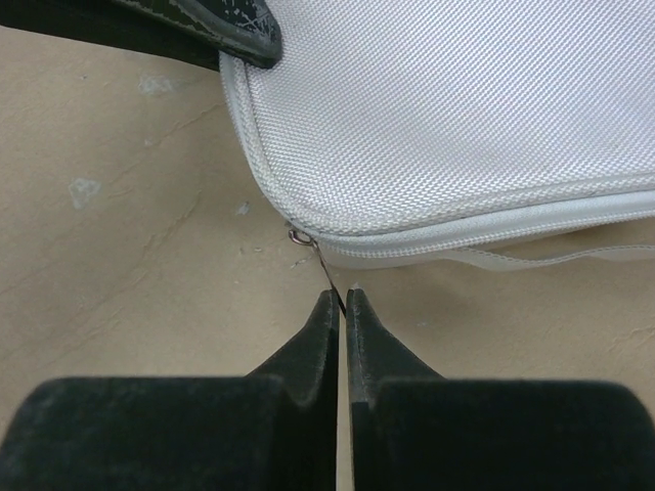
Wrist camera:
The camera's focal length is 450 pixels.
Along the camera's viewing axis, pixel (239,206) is 0.24 m out.
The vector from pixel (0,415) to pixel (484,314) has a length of 0.24 m.
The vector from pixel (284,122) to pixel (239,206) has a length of 0.10 m.
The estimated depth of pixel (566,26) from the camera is 0.15 m.
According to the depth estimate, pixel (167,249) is 0.23 m from the camera.
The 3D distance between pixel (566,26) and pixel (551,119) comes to 0.04 m.
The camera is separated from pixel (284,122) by 0.14 m.
